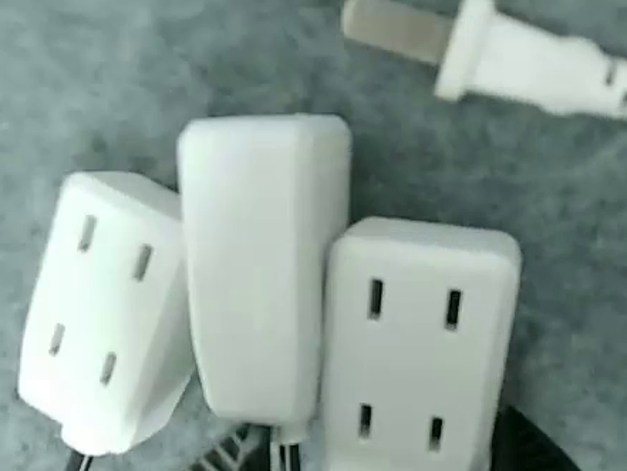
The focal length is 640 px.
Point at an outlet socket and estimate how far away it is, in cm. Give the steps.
Pixel: (418, 336)
Endpoints: (323, 363), (501, 385)
Size in the image = sqrt((501 - 323)^2 + (385 - 363)^2) = 179 px
Physical size ≈ 3.3 cm
Distance from the camera = focal length * physical size / size in the image = 640 * 3.3 / 179 = 11.8 cm
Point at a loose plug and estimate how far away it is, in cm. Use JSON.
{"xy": [529, 66], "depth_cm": 12.1}
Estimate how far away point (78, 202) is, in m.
0.133
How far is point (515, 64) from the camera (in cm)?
12.1
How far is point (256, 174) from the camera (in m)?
0.115
